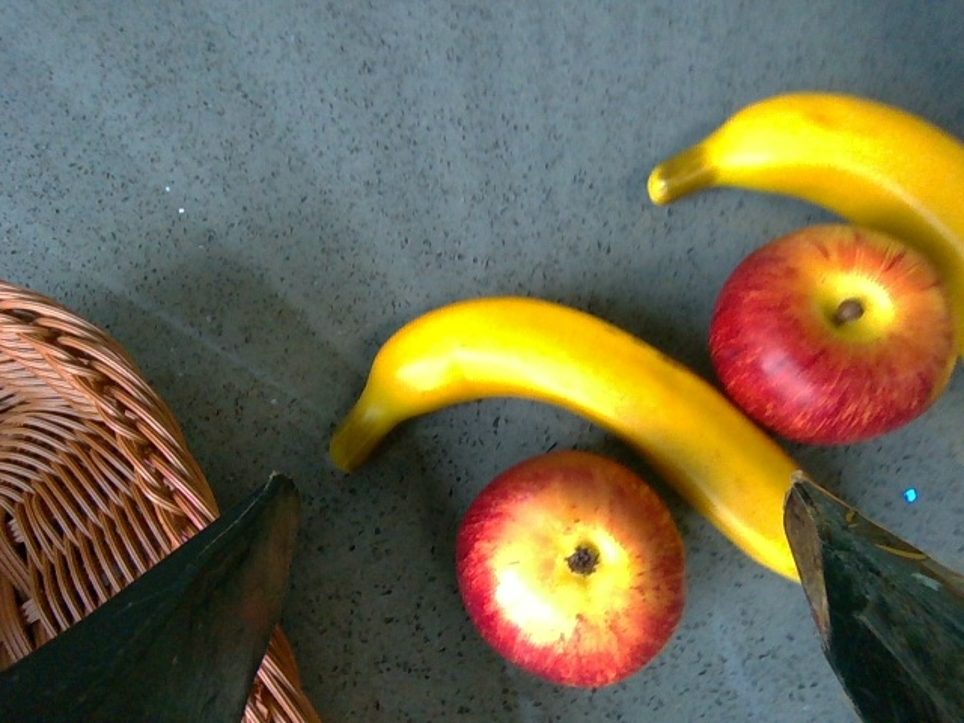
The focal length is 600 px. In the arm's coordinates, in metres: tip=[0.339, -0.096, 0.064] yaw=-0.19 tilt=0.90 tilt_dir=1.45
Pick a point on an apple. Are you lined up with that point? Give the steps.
Apple: at (570, 565)
Spot straight below the gripper: (529, 542)
Gap right in the picture ≈ 0.011 m
Gap up in the picture ≈ -0.006 m
Picture right, in the arm's axes = (cos(yaw), sin(yaw)) = (cos(-0.19), sin(-0.19)) = (0.982, -0.189)
Picture up, in the arm's axes = (-sin(yaw), cos(yaw)) = (0.189, 0.982)
Move = gap right · picture right + gap up · picture up = 0.011 · (0.982, -0.189) + (-0.006) · (0.189, 0.982) = (0.010, -0.008) m
Target = tip + move = (0.339, -0.096) + (0.010, -0.008) = (0.349, -0.104) m
Distance to move = √(0.010² + (-0.008)²) = 0.013 m
Lined up (within 0.02 m)? 0.013 < 0.02, so yes
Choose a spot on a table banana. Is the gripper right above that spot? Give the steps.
Table banana: at (536, 350)
Spot straight below the gripper: (529, 542)
Gap right in the picture ≈ 0.004 m
Gap up in the picture ≈ 0.070 m
Picture right, in the arm's axes = (cos(yaw), sin(yaw)) = (cos(-0.19), sin(-0.19)) = (0.982, -0.189)
Picture up, in the arm's axes = (-sin(yaw), cos(yaw)) = (0.189, 0.982)
Move = gap right · picture right + gap up · picture up = 0.004 · (0.982, -0.189) + 0.070 · (0.189, 0.982) = (0.017, 0.068) m
Target = tip + move = (0.339, -0.096) + (0.017, 0.068) = (0.356, -0.028) m
Distance to move = √(0.017² + 0.068²) = 0.070 m
Lined up (within 0.02 m)? 0.070 ≥ 0.02, so no
